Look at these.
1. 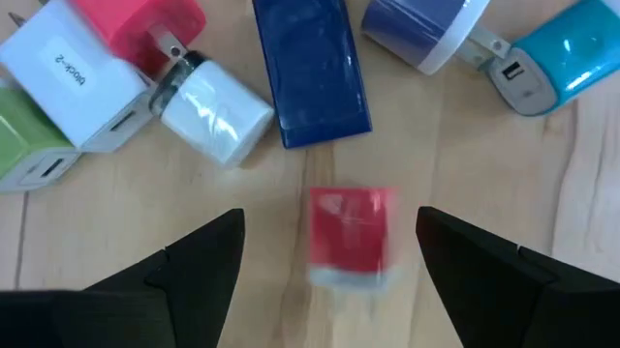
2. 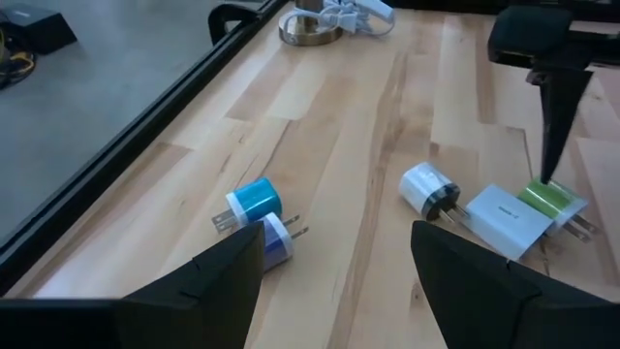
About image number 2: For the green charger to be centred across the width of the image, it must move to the left.
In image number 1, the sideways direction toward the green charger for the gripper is left.
